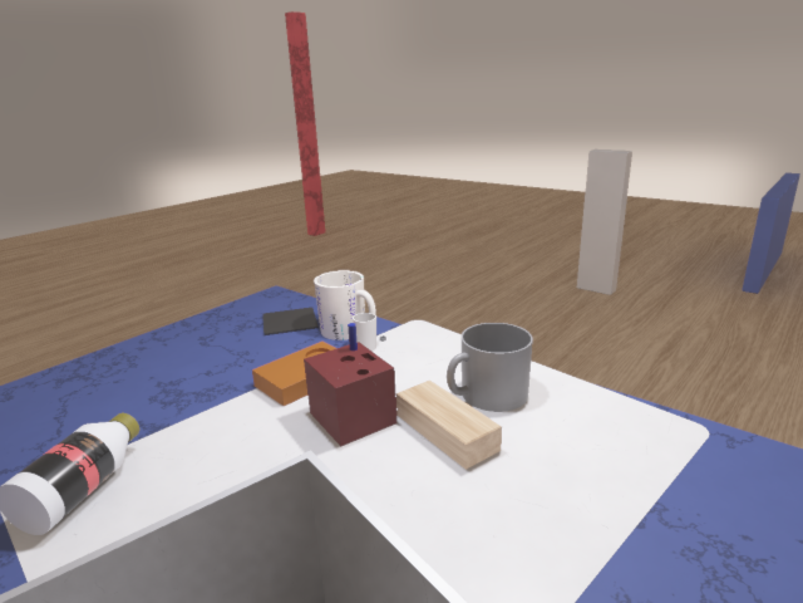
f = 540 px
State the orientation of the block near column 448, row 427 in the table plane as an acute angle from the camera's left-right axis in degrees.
55
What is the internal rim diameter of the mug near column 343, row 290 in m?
0.067
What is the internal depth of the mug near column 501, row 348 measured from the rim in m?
0.068
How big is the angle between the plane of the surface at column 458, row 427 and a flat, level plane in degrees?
1
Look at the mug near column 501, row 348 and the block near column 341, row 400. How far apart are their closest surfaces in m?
0.063
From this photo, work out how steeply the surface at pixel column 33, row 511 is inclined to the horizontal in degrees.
90
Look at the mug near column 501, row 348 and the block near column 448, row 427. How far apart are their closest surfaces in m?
0.007
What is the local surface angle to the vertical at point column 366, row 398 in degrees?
0
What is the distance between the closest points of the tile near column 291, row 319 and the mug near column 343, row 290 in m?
0.007
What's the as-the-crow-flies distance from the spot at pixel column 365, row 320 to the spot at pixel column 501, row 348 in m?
0.210
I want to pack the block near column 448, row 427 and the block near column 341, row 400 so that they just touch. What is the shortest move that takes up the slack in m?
0.008
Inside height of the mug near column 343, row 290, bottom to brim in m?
0.081
